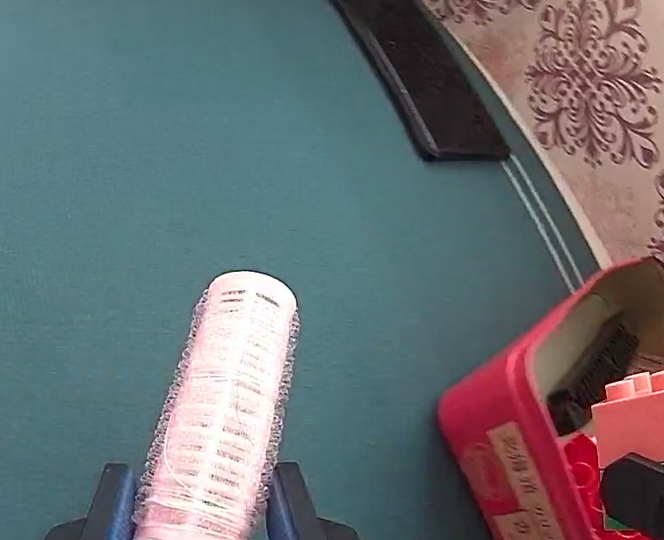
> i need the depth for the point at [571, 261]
12.2 in
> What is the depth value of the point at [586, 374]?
10.3 in
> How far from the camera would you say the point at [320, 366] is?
8.5 in
